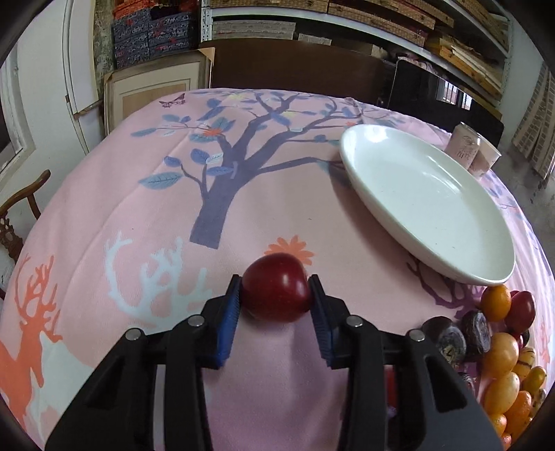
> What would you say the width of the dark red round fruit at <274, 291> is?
3.5 cm.
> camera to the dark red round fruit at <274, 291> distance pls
9.8 cm.
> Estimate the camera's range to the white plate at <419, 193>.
20.5 cm.
